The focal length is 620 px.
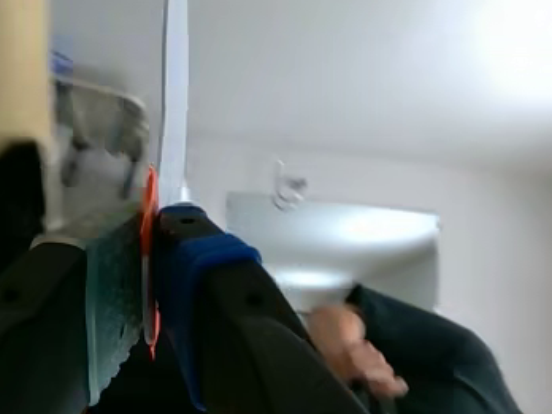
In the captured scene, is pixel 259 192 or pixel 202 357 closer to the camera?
pixel 202 357

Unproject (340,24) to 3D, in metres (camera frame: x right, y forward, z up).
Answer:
(0.173, 1.742, 0.504)

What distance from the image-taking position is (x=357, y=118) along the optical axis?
2.29 metres

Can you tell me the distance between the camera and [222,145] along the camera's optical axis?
2636mm

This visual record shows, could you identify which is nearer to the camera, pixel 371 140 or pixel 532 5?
pixel 532 5

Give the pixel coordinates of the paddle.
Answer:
(172,72)

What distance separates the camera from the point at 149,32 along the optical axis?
6.023ft

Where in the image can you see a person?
(437,387)

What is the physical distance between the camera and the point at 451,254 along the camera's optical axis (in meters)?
2.58

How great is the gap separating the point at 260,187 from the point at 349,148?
0.40 metres

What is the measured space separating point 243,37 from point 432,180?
1159 mm

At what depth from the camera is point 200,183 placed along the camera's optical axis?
2627 millimetres

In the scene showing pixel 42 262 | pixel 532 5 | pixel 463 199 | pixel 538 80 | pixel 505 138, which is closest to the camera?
pixel 42 262

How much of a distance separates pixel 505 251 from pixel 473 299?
23.6 centimetres

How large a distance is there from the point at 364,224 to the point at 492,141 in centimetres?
62.6

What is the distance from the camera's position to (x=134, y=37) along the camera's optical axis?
187.1 cm

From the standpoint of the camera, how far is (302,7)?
167.0 cm

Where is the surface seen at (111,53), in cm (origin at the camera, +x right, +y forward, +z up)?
(-53.2, 196.6, 49.9)

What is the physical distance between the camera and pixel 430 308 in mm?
2561
